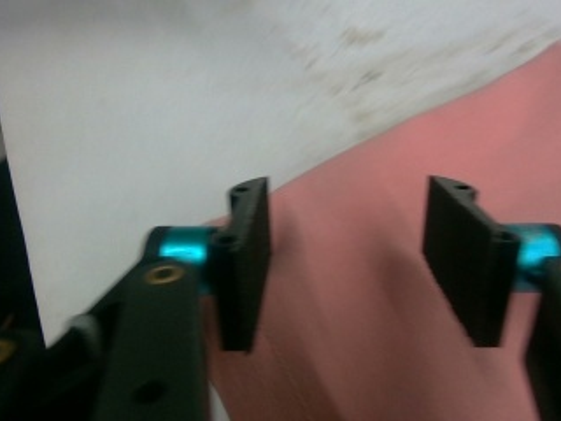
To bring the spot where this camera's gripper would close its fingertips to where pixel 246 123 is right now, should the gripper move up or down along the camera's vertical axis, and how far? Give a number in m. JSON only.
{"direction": "up", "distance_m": 0.045}

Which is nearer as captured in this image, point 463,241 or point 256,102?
point 463,241

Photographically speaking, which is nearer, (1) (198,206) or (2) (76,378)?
(2) (76,378)

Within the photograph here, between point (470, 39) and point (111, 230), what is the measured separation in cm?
19.0

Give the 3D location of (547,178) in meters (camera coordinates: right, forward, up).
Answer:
(0.102, 0.138, 0.012)

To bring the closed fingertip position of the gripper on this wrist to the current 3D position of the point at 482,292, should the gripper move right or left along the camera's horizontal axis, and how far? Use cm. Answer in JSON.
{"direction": "right", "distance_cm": 2.3}

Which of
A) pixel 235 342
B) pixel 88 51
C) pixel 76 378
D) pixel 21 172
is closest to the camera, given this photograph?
pixel 76 378

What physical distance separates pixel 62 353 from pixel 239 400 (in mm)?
65

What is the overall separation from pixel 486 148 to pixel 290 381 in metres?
0.12

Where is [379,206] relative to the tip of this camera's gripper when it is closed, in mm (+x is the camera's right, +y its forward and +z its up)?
(19, 29, 8)

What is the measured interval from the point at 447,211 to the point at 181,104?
0.450 ft

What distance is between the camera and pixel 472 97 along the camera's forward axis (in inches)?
6.40

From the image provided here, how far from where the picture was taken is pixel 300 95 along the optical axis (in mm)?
177

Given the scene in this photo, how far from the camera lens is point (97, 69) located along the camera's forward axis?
20.4cm

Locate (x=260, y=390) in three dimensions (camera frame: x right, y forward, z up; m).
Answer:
(-0.006, 0.113, -0.053)

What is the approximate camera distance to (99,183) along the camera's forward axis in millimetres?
164

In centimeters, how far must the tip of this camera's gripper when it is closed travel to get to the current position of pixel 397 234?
3.2

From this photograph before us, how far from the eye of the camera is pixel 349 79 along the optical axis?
179 millimetres

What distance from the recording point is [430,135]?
0.15 m

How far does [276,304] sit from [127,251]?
6.0cm

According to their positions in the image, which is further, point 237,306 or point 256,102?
point 256,102

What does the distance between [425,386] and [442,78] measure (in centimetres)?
13.6

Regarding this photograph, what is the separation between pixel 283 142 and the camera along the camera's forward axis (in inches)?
6.42

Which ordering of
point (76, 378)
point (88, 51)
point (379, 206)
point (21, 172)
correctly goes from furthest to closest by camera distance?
point (88, 51) > point (21, 172) > point (379, 206) > point (76, 378)

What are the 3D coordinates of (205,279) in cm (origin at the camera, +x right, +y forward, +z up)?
(-1.5, 8.0, -1.4)

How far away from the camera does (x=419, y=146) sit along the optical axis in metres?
0.15

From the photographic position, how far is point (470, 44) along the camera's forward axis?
0.18m
